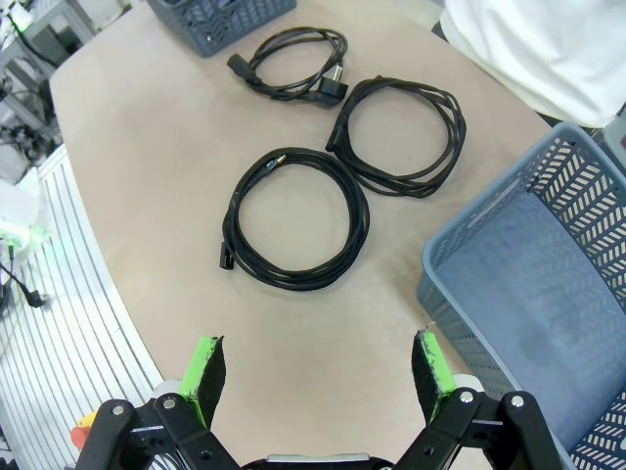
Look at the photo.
viewer distance to the surface at x=538, y=149: 26 cm.
real distance the surface at x=402, y=52 to the surface at x=45, y=226: 80 cm.
depth to the surface at x=539, y=254: 35 cm.
the surface at x=402, y=52 z-depth: 47 cm.
the surface at x=336, y=287/the surface at x=318, y=72 closer to camera: The surface at x=336, y=287.
sensor-to-surface at x=45, y=226 distance: 64 cm.
